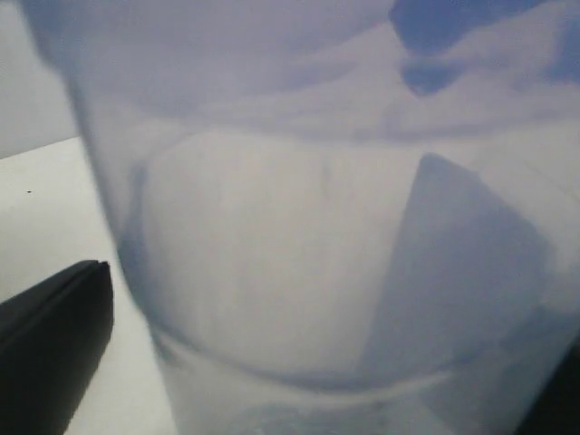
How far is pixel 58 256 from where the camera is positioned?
24.5 cm

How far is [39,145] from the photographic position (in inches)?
13.63

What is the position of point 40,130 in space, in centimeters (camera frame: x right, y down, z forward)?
(-18.8, -5.0, 34.3)

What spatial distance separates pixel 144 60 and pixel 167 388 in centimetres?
21.5

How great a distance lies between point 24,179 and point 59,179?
0.075ft

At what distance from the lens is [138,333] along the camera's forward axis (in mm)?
203

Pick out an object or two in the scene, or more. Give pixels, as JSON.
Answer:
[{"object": "container", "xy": [308, 236]}]

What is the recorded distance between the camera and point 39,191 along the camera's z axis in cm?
29.5

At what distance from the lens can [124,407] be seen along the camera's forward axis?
174 millimetres

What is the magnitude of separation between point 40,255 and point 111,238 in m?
0.036

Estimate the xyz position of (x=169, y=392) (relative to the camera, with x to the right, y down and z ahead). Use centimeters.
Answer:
(-4.7, 7.8, 18.0)

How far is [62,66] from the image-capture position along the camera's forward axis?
33.0 centimetres

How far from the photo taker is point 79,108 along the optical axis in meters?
0.348

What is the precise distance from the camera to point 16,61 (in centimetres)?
31.4
